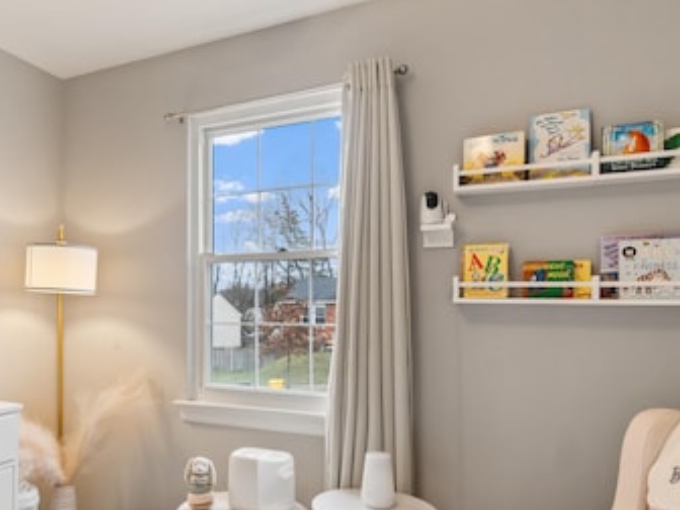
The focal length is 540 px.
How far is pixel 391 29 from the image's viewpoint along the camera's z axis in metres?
2.30

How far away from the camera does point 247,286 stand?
2.51m

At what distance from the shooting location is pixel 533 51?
7.06 ft

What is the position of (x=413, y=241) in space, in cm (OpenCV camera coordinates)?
(26, -4, 220)

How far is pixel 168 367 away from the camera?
247 cm

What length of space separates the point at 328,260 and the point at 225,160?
2.39 feet

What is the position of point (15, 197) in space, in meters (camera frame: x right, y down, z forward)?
(-1.63, -0.30, 2.44)

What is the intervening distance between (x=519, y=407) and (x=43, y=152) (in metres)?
2.51

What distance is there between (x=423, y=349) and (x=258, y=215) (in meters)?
0.96

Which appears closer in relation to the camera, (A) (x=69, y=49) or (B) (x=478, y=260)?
(B) (x=478, y=260)

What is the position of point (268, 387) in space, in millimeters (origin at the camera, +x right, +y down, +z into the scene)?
(-343, 613, 2417)

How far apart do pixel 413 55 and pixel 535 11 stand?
0.42 metres

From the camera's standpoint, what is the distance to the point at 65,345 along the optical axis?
2.64 m

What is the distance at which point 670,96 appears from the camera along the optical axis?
2.01 meters

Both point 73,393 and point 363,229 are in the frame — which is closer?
point 363,229

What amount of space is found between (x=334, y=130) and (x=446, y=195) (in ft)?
1.93

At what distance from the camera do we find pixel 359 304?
84.5 inches

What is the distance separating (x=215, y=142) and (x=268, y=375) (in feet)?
3.82

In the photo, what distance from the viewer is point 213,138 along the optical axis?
262 centimetres

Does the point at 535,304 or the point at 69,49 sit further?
the point at 69,49

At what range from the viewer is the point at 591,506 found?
1.96 metres
